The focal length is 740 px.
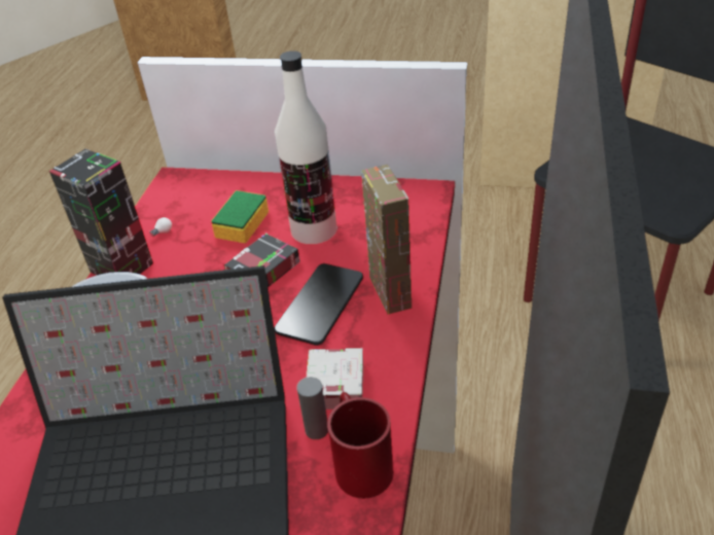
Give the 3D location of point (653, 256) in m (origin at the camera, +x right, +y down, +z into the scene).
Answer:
(0.947, -0.035, 2.381)

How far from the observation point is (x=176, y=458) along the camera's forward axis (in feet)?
2.87

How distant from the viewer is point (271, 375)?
912 mm

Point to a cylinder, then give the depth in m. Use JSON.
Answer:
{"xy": [313, 407], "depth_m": 0.855}

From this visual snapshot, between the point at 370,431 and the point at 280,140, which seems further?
the point at 280,140

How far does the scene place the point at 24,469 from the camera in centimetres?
89.1

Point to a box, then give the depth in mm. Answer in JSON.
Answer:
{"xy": [268, 255], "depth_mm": 1124}

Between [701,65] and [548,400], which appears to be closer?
[548,400]

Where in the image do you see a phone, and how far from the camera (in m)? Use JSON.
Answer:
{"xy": [319, 304], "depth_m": 1.064}

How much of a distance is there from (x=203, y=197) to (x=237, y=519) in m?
0.65

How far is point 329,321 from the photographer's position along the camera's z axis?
1.04m

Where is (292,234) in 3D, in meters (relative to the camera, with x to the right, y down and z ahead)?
(-0.104, -0.054, 1.193)

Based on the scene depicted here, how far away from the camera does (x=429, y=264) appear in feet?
3.69

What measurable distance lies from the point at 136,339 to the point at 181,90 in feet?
1.95

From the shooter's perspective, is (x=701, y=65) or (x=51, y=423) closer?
(x=51, y=423)

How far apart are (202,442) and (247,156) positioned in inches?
25.57

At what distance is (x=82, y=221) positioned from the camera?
1.07 m

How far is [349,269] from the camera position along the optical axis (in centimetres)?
111.7

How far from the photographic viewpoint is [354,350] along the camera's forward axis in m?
0.96

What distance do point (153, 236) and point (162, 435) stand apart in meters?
0.41
